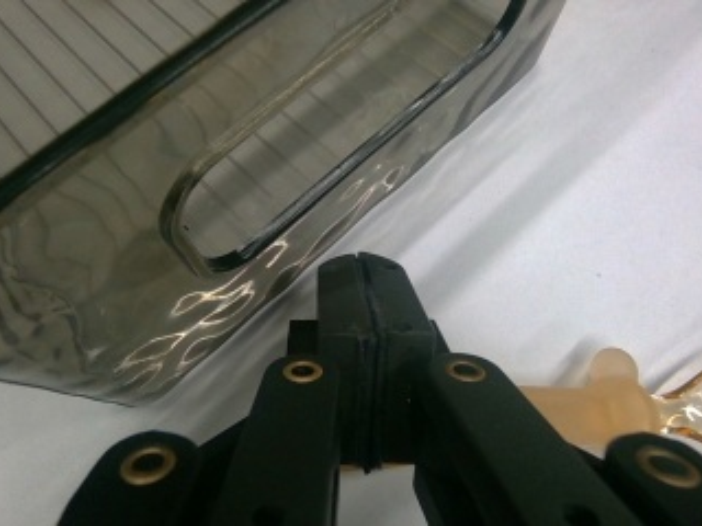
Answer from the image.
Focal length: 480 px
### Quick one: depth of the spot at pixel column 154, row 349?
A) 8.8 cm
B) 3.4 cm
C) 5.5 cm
A

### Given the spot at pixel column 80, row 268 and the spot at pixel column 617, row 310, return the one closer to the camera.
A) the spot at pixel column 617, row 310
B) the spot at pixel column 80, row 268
B

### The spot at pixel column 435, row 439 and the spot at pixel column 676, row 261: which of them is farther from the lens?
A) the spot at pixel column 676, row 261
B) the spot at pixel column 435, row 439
A

